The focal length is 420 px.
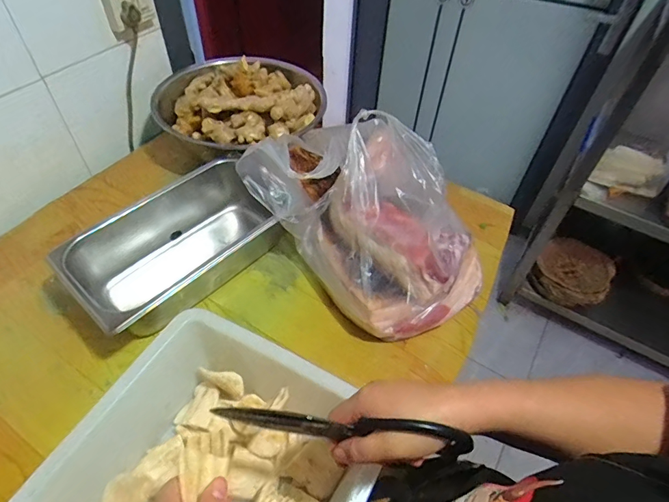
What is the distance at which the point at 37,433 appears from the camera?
20.04 inches

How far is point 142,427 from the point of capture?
0.493 m

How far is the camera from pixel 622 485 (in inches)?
8.89

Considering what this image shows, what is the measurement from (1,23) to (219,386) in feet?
2.021

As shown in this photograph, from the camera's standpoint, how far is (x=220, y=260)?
2.051ft

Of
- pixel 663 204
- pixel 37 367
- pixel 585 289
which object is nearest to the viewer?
pixel 37 367

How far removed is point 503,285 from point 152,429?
1.385m

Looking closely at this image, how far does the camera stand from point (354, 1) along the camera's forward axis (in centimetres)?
145.0

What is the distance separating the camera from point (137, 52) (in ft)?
2.667

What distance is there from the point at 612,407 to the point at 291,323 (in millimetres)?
400

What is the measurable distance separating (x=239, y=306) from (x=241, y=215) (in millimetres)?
191

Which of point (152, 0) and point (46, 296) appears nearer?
point (46, 296)

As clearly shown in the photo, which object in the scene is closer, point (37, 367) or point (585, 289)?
point (37, 367)

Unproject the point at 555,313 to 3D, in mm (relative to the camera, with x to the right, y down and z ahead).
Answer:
(808, 229, 1547)

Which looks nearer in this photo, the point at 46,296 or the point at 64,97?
the point at 46,296

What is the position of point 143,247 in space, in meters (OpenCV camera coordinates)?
(-0.303, -0.005, 0.670)

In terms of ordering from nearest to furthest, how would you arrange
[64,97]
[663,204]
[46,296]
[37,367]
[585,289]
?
[37,367] → [46,296] → [64,97] → [663,204] → [585,289]

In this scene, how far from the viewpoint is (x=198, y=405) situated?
20.49 inches

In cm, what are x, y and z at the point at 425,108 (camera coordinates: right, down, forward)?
(35.0, -55.1, 163.4)

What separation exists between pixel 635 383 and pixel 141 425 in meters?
0.504

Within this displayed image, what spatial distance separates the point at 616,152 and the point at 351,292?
3.252 ft

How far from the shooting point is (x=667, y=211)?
3.714 feet

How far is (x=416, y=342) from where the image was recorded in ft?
1.987
